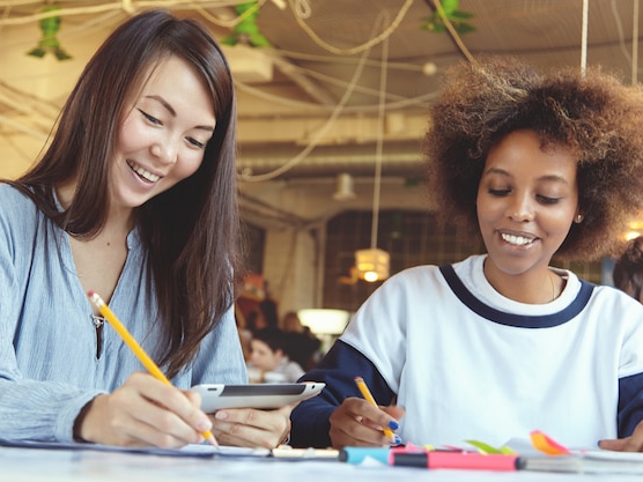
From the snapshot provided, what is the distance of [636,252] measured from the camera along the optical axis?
2529mm

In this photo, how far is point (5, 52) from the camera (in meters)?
6.28

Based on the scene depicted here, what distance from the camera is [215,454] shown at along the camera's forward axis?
0.86 m

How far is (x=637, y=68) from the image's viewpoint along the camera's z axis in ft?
18.7

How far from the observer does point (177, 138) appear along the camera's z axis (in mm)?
1365

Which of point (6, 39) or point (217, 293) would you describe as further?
point (6, 39)

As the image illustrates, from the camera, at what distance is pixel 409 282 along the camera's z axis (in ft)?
5.56

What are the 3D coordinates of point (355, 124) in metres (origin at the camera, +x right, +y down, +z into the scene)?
(0.30, -1.03, 7.77)

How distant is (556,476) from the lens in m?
0.80

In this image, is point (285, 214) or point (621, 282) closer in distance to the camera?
point (621, 282)

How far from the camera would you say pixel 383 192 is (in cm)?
975

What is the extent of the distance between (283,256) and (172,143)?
910 centimetres

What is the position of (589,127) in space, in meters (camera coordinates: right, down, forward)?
(0.50, -0.21, 1.66)

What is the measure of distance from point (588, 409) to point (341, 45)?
4.25m

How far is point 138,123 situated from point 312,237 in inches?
361

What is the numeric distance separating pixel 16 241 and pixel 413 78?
5.31m

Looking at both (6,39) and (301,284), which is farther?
(301,284)

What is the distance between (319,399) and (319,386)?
480mm

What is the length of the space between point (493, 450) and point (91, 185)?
75 cm

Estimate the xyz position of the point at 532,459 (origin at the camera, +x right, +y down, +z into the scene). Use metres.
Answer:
(0.20, 0.21, 0.86)

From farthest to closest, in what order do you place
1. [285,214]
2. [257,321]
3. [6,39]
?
[285,214] > [257,321] > [6,39]

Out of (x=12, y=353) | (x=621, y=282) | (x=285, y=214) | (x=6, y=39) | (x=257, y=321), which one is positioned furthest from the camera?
(x=285, y=214)

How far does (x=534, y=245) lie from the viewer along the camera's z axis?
1.60 m
